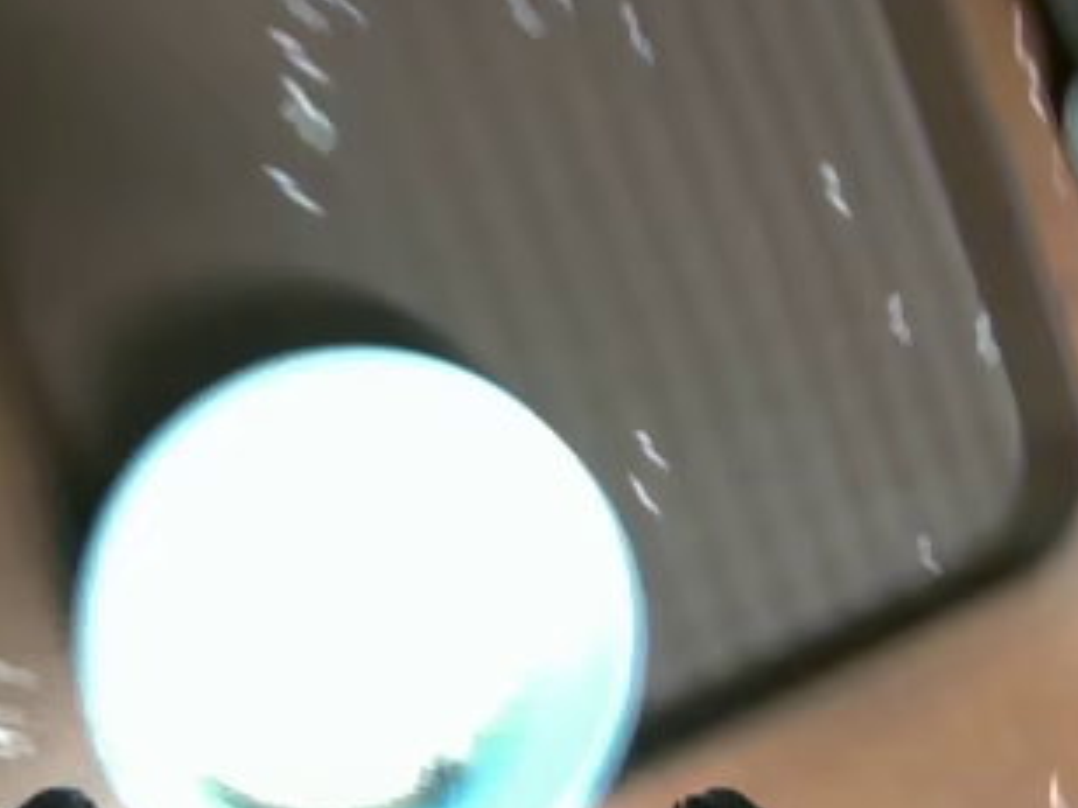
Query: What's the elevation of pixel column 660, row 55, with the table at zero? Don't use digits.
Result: zero centimetres
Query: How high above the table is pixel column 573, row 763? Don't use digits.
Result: four centimetres
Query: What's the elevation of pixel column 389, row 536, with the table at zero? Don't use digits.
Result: two centimetres
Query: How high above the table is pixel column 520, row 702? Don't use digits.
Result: two centimetres
